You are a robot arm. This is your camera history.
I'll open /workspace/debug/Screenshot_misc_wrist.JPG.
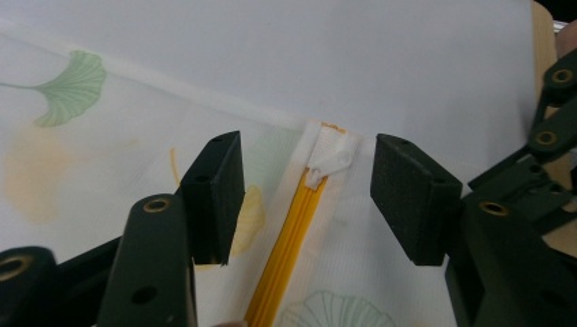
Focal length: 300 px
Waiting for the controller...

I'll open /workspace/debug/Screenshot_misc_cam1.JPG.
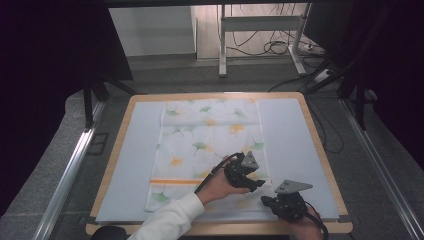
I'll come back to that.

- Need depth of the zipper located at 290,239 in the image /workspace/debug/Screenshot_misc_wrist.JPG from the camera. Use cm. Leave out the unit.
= 12.9
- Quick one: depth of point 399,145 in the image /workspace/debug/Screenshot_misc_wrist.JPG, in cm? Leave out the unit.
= 9.8
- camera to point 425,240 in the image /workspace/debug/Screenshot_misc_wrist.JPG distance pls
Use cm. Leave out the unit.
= 8.1
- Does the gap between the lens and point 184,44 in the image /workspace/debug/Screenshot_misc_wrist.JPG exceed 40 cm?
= nope
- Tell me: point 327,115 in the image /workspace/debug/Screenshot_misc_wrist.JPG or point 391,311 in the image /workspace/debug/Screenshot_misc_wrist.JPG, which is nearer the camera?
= point 391,311 in the image /workspace/debug/Screenshot_misc_wrist.JPG
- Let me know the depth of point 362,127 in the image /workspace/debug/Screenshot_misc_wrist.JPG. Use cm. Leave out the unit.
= 16.1
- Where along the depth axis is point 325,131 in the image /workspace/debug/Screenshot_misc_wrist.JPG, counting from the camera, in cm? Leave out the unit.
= 15.4
